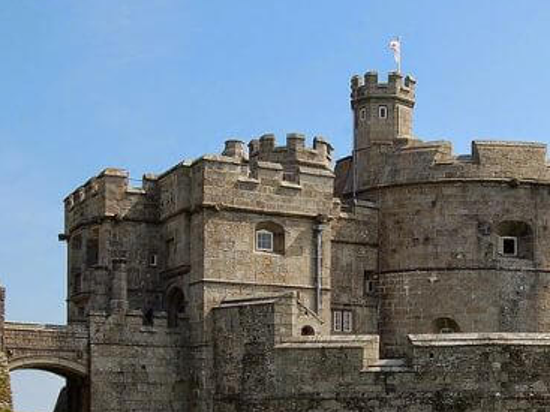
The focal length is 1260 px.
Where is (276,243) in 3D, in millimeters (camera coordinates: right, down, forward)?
(51, 1260, 42511)

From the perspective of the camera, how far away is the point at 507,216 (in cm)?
4441

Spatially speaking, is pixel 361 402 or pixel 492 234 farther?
pixel 492 234

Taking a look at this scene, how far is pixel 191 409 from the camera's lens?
40467 mm

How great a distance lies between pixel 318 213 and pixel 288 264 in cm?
207

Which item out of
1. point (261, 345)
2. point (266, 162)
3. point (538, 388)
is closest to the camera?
point (538, 388)

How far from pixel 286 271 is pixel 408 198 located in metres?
5.93

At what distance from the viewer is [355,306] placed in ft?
148

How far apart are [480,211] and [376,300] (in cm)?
492

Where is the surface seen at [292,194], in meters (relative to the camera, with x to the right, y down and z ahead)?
(0.61, -0.40, 42.74)

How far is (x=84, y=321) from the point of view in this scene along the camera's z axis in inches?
1722

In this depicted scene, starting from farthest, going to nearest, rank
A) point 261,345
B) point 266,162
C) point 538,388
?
point 266,162 → point 261,345 → point 538,388

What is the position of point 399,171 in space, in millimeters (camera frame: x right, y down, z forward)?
(4498, -1247, 45651)

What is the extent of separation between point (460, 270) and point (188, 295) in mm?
9720

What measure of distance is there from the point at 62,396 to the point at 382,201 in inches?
525

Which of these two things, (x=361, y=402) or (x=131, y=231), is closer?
(x=361, y=402)

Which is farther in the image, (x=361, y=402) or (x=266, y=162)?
(x=266, y=162)

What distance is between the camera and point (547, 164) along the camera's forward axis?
147 feet

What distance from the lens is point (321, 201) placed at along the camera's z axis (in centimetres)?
4317

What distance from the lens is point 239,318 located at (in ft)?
127

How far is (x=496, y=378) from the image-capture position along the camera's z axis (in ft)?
103

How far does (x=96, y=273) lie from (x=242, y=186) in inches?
230

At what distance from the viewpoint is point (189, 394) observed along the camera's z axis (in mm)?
40667
